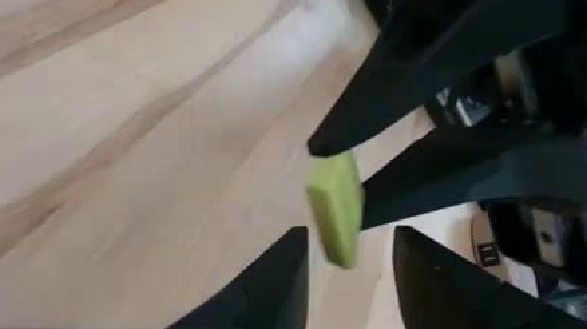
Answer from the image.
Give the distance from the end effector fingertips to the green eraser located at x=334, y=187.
0.7 inches

